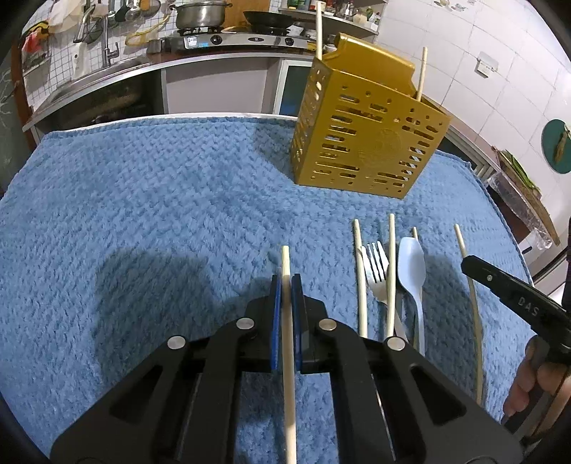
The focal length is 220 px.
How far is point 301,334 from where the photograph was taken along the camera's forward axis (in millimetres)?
70

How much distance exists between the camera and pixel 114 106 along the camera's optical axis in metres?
0.59

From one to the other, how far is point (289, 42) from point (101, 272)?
126.6 centimetres

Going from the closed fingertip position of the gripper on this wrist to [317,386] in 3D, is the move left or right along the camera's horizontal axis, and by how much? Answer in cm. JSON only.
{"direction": "right", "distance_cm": 2.3}

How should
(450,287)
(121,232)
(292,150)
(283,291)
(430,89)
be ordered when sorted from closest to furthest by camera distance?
(283,291) < (121,232) < (450,287) < (292,150) < (430,89)

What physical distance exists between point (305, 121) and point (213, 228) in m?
0.14

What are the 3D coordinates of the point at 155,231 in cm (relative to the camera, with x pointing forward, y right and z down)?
(16.9, -11.4, 0.3)

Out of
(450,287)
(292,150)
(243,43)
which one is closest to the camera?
(450,287)

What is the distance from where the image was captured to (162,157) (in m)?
0.23

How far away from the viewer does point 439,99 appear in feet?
3.42

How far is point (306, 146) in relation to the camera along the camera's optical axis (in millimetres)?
208

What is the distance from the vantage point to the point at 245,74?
34.94 inches

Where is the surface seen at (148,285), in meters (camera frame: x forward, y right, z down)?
(0.141, -0.104, 0.044)

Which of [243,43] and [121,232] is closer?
[121,232]

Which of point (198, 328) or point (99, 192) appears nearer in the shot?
point (198, 328)

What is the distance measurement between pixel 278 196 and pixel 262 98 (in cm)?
111.0

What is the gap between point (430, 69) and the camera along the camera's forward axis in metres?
0.95

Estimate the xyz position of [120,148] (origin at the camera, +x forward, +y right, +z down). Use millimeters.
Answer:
(226, -225, -108)

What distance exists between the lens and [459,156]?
2.450 feet

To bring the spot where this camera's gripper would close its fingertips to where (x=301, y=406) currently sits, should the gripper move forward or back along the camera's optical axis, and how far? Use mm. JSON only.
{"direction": "back", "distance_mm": 19}

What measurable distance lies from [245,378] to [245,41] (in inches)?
45.37

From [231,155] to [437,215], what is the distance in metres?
0.29

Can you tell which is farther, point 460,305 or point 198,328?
point 460,305

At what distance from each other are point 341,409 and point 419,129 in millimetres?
239

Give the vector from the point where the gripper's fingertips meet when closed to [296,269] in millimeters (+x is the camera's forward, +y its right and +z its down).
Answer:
(45, 9, -1)

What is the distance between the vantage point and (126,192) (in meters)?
0.19

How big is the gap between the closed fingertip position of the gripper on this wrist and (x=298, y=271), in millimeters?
45
